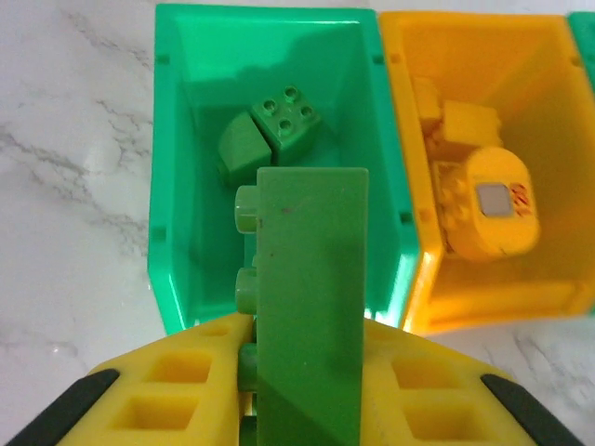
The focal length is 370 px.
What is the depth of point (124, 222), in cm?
23.3
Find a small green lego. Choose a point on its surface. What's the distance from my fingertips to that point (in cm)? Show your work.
Where the fingertips would meet: at (299, 334), depth ≈ 9.5 cm
Small green lego: at (244, 152), depth ≈ 22.0 cm
Forward = object depth - fingertip depth = 22.0 - 9.5 = 12.5 cm
Right of the fingertips ≈ -3.2 cm
Down from the fingertips ≈ -7.1 cm
Straight-line distance = √(forward² + right² + down²) = √(12.5² + (-3.2)² + (-7.1)²) = 14.7 cm
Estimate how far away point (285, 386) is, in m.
0.071
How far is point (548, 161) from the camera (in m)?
0.227
